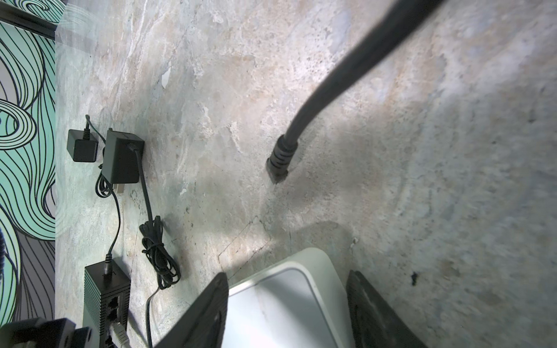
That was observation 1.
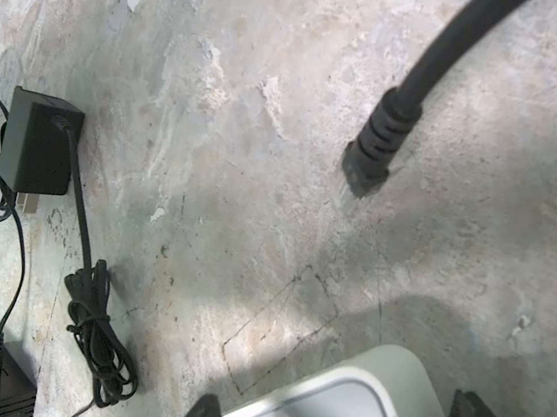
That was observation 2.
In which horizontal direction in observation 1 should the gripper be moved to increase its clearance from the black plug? right
